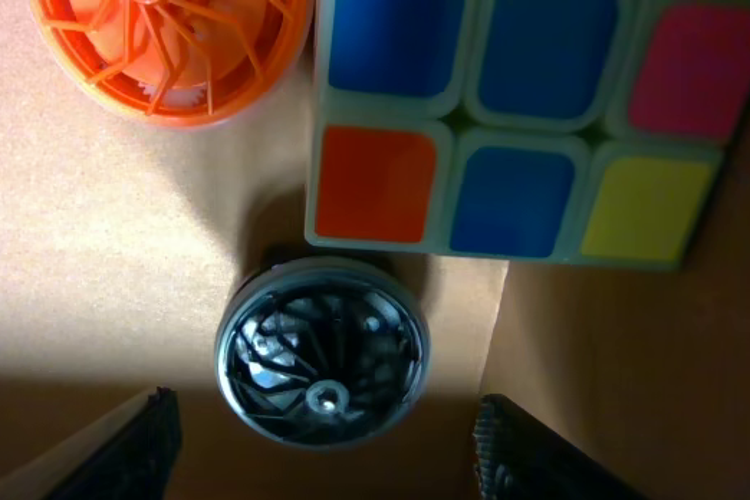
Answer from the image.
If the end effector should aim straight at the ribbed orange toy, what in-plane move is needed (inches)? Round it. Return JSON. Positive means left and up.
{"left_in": 1, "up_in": 3}
